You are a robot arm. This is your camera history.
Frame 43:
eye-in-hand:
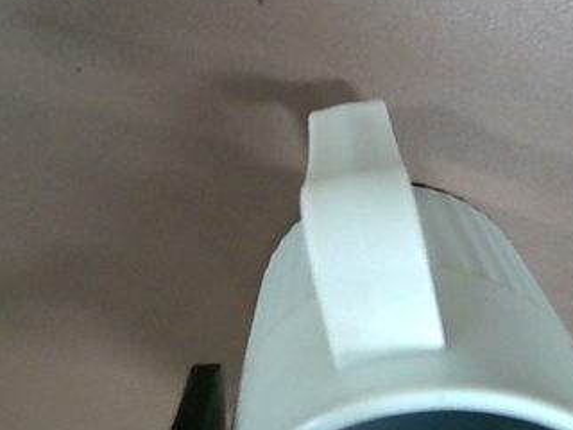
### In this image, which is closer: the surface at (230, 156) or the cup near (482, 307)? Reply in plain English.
The cup near (482, 307) is in front.

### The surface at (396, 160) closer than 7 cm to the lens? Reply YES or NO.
NO

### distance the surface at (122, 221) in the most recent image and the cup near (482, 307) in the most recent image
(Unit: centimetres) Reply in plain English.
Straight line: 10.8 cm.

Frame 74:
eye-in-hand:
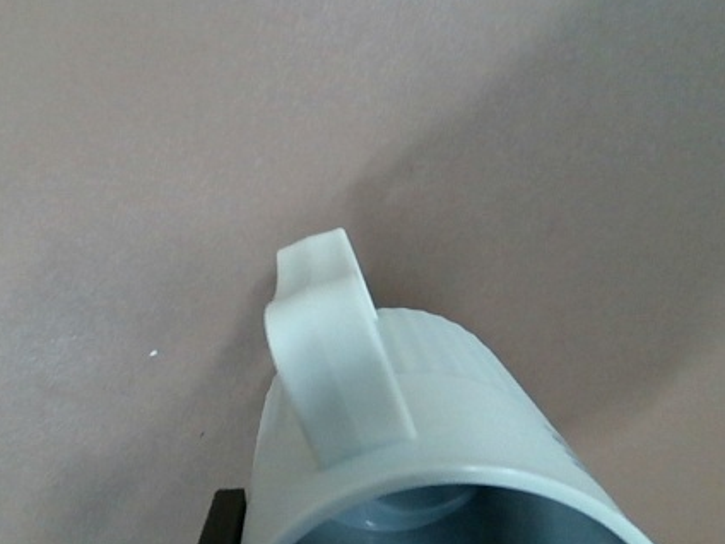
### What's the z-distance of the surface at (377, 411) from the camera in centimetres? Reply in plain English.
Roughly 11.9 cm from the viewpoint.

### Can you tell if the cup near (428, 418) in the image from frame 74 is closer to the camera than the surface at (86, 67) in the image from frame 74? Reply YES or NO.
YES

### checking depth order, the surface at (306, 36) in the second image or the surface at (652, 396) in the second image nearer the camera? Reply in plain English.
Should be the surface at (306, 36) in the second image.

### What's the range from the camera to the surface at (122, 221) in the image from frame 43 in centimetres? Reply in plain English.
Its depth is about 19.5 cm.

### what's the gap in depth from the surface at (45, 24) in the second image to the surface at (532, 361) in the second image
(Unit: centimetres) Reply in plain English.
The surface at (532, 361) in the second image is 3.0 cm farther back.

